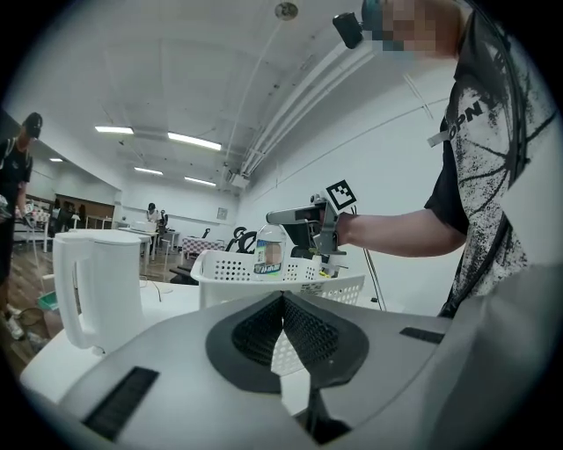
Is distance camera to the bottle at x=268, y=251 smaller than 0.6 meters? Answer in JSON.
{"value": true}

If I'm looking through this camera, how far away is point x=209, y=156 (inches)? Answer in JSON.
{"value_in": 157.2}

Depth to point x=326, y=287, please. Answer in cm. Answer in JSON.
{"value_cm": 21.5}

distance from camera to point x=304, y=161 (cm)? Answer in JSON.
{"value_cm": 191.5}

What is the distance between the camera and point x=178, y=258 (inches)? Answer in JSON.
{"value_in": 146.6}

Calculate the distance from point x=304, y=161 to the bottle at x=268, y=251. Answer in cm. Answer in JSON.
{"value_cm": 201.3}

